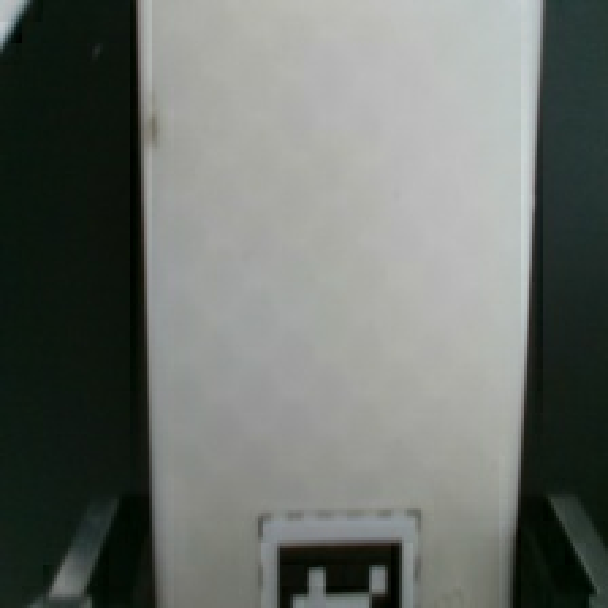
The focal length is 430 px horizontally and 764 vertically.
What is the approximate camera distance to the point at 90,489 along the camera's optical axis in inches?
3.89

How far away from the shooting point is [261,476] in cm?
6.5

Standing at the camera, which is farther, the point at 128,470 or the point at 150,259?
the point at 128,470

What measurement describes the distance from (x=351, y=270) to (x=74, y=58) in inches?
2.60

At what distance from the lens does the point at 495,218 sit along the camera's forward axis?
0.212ft

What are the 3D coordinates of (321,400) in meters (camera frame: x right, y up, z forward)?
(0.002, -0.009, 0.065)

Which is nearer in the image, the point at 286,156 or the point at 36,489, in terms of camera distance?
the point at 286,156

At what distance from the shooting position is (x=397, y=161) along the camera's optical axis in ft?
0.21

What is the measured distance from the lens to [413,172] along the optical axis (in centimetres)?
6.4

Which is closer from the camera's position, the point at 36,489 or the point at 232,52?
the point at 232,52

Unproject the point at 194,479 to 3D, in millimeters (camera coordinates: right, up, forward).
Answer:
(-17, -15, 65)

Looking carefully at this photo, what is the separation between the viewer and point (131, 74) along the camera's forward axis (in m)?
0.09

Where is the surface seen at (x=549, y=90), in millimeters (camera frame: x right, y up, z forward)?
(54, 26, 97)

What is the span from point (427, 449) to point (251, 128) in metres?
0.04

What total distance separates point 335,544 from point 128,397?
55mm

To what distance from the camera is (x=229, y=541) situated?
0.215 ft

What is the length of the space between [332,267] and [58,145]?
6.5 cm

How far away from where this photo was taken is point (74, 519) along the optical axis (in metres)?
0.10

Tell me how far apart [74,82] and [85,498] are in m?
0.05

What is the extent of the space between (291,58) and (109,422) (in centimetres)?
6.6

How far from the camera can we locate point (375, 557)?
66 millimetres
